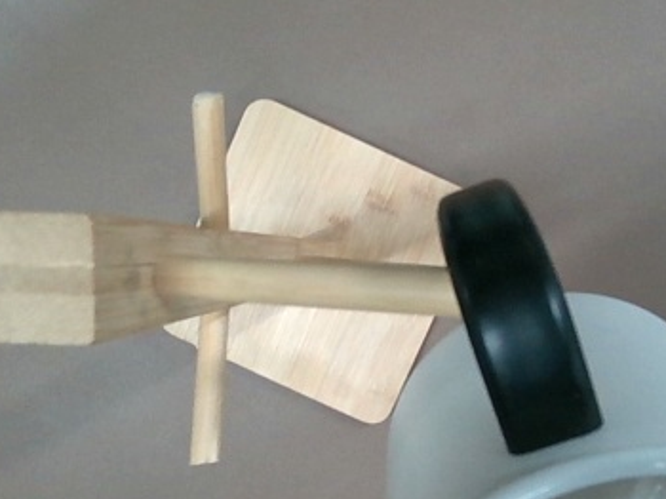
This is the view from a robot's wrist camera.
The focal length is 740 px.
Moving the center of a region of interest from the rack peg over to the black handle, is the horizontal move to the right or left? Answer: right
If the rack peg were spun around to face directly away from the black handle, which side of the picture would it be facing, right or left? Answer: left
